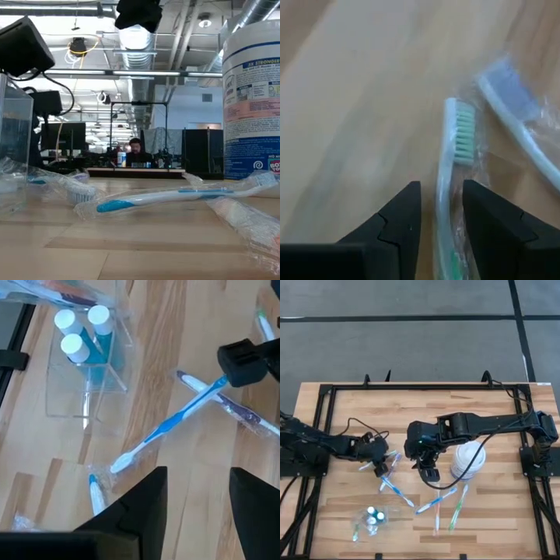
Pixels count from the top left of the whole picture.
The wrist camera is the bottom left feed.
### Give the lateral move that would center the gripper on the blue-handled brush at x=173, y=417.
Left: 10 mm.

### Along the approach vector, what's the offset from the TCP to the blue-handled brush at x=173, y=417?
About 210 mm.

